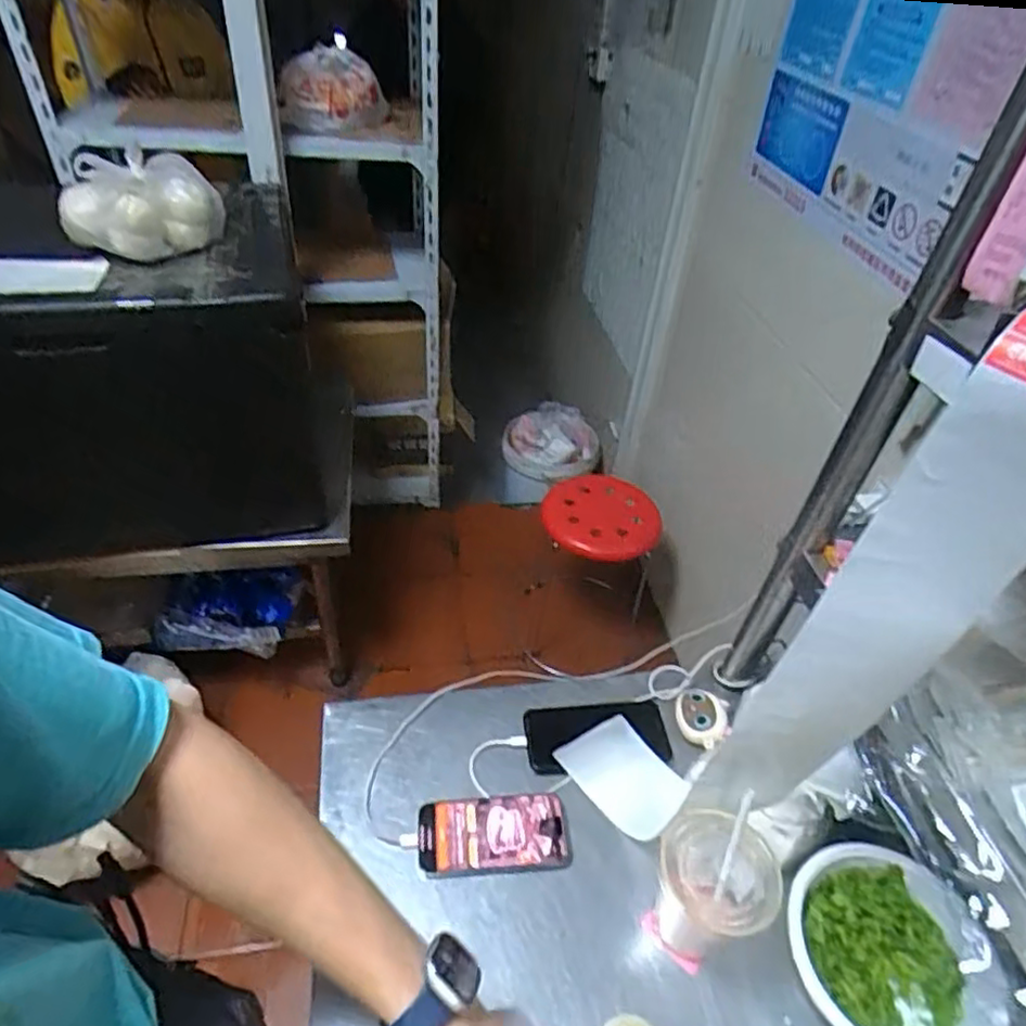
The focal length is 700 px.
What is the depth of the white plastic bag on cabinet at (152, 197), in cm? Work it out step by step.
Edge pixels: (57, 206), (224, 206)
Real span across the line of sight ~ 24.8 cm
Span in the image = 224 - 57 = 167 px
Depth = focal length * real span / span in the image = 700 * 24.8 / 167 = 104.0 cm
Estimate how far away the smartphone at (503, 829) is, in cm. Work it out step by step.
Edge pixels: (417, 840), (567, 829)
Real span across the line of sight ~ 14.7 cm
Span in the image = sqrt((567 - 417)**2 + (840 - 829)**2) = 150 px
Depth = focal length * real span / span in the image = 700 * 14.7 / 150 = 68.6 cm
